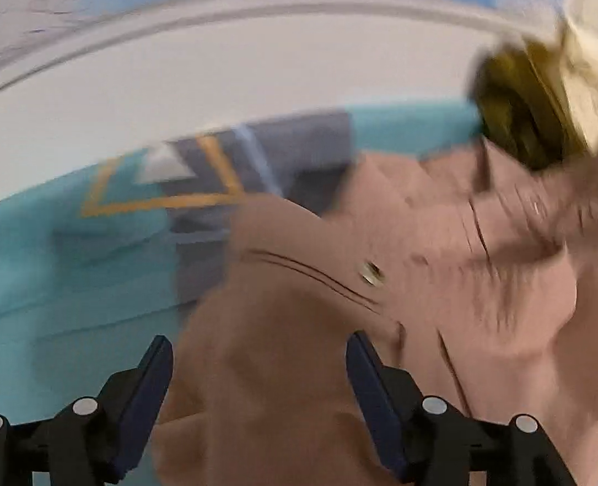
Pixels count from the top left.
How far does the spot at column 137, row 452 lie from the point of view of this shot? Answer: 2.6 in.
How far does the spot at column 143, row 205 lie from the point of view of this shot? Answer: 10.1 in.
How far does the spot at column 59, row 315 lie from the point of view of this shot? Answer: 8.1 in.
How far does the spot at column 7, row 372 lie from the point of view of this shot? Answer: 6.8 in.
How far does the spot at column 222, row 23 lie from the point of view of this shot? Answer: 7.5 in.
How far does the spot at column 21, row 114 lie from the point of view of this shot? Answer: 6.8 in.
